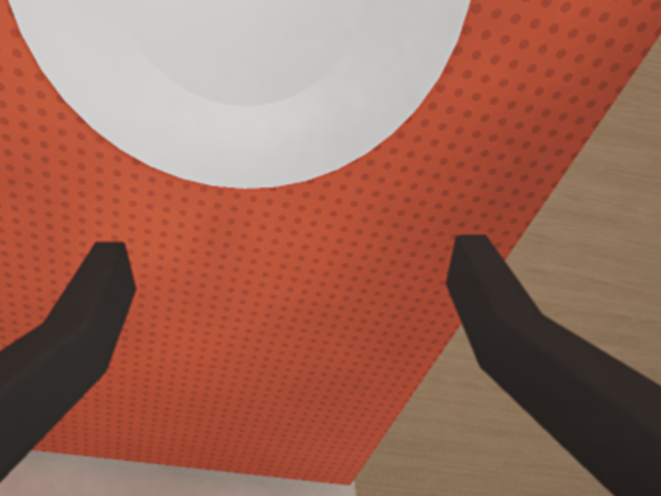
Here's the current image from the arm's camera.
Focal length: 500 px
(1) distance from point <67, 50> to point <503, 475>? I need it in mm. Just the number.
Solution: 2363
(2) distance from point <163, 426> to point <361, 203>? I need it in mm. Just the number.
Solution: 322
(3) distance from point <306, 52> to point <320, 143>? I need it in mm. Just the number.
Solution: 50
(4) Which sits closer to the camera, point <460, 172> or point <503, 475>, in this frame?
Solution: point <460, 172>
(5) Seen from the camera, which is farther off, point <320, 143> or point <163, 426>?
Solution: point <163, 426>
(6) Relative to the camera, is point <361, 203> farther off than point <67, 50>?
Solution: Yes.
